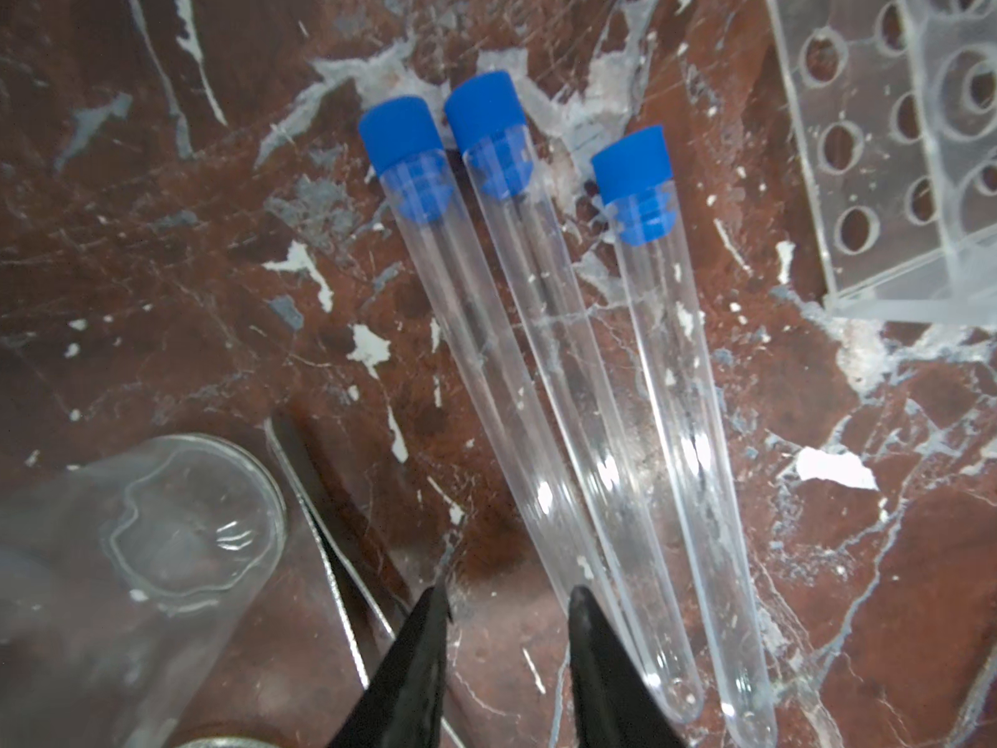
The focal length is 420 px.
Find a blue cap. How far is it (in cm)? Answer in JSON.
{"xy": [399, 131], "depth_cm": 8.8}
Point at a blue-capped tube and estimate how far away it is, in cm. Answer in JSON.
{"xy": [631, 164], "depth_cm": 9.0}
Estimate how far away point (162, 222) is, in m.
0.095
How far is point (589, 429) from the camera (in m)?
0.111
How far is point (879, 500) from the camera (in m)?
0.123
